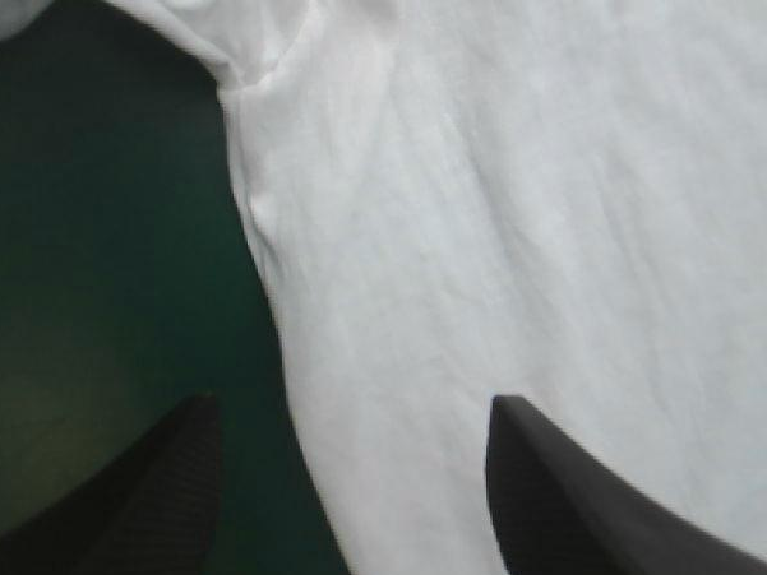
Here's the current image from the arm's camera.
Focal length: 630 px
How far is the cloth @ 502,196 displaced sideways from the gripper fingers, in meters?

right by 0.04 meters

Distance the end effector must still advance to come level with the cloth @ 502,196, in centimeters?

8 centimeters

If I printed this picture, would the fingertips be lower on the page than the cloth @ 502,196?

yes

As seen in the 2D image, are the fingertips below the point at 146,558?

no

